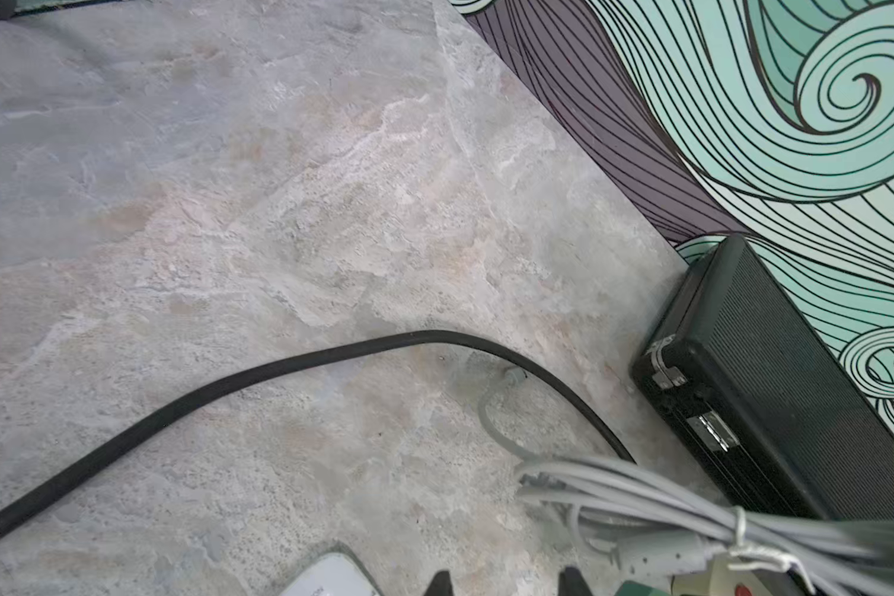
Sideways, where's the black case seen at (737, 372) compared to the fingertips? I need it in centimetres. Roughly is fine.
Right: 17 cm
Forward gap along the gripper's axis between gripper tips and the black case? I need it in centimetres. Roughly is fine.
Roughly 20 cm
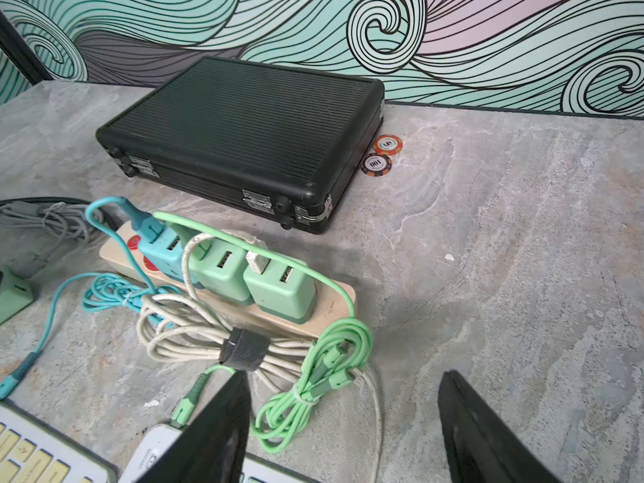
Sideways, where's the green plug block seen at (283, 289) compared to the fingertips? I need it in centimetres. Roughly is fine.
Left: 4 cm
Forward gap along the gripper's axis between gripper tips and the green plug block seen at (283, 289)? I need it in centimetres. Roughly is fine.
Roughly 9 cm
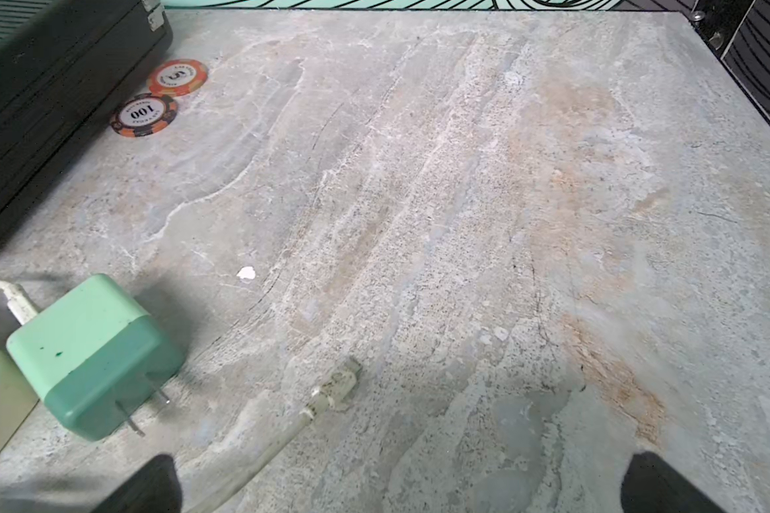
Sideways, where's the green charger block compared to the fingertips? I need it in centimetres. Roughly is fine.
Left: 11 cm
Forward gap along the gripper's axis between gripper tips and the green charger block? I need it in centimetres. Roughly is fine.
Roughly 7 cm
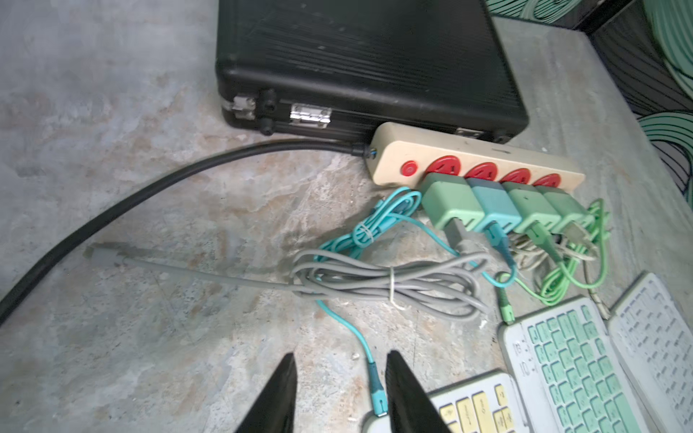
Sideways, where's the cream power strip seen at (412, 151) compared to the fingertips? I need it in centimetres. Roughly is fine.
Right: 6 cm
Forward gap along the gripper's axis between gripper tips and the teal charger? I need it in centimetres. Roughly is fine.
Roughly 15 cm
